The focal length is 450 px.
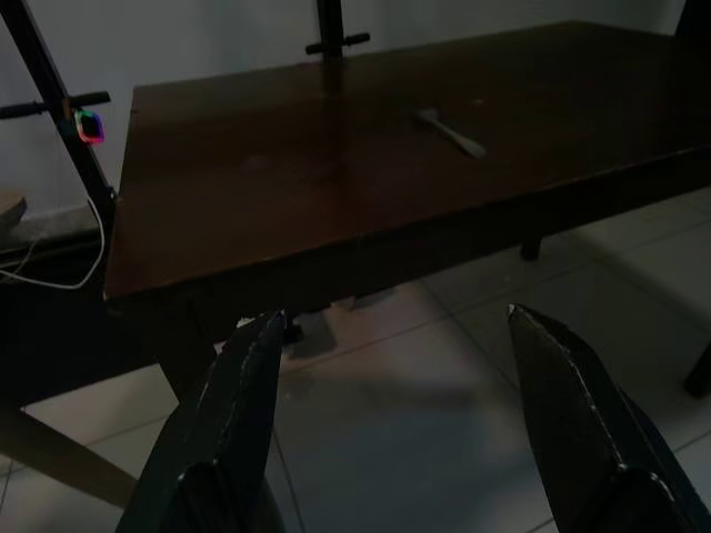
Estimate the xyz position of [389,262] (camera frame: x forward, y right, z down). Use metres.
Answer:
(0.380, 0.019, -0.004)

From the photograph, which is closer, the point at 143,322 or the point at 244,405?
the point at 244,405

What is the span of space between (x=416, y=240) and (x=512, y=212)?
96 mm

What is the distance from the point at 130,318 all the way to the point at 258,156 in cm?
26.3

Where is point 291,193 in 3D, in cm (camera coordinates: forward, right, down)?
(43.9, -7.2, -7.0)

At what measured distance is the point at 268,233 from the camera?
1.237ft

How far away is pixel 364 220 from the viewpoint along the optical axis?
15.08 inches

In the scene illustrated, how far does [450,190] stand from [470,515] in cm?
66.1

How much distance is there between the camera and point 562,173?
442 millimetres

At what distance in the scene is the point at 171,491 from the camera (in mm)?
63

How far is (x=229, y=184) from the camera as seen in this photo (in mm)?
471

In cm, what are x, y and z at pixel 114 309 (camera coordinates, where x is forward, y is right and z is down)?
(32.2, -17.8, 3.0)

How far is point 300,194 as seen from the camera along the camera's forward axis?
0.435 m

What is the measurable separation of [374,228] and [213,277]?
12.9 centimetres

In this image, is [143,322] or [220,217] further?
[220,217]

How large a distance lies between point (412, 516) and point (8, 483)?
836 millimetres

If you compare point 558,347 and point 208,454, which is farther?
point 558,347

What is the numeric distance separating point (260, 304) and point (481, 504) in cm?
69.7

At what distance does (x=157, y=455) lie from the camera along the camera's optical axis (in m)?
0.068

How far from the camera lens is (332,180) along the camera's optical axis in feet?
1.501

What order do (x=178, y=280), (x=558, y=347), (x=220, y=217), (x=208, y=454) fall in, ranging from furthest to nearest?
(x=220, y=217)
(x=178, y=280)
(x=558, y=347)
(x=208, y=454)

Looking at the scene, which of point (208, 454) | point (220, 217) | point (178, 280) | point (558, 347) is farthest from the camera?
point (220, 217)

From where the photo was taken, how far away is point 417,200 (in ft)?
1.346
